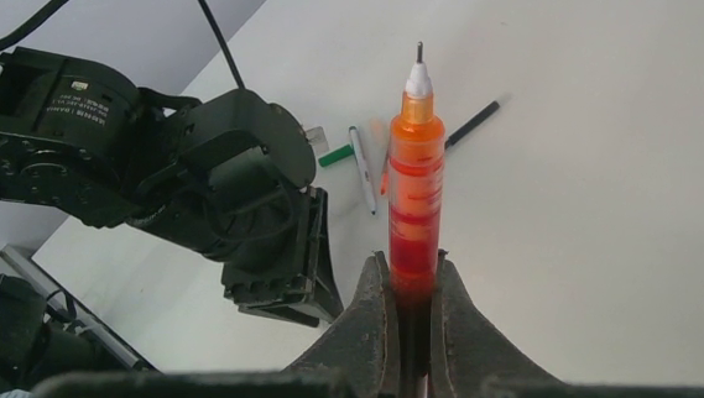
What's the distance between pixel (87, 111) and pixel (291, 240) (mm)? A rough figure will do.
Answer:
166 mm
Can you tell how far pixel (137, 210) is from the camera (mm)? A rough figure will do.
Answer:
324 mm
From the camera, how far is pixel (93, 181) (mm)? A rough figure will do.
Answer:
298 mm
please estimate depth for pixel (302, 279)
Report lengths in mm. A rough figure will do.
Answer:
402 mm
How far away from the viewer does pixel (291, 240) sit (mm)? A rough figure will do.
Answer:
413 mm
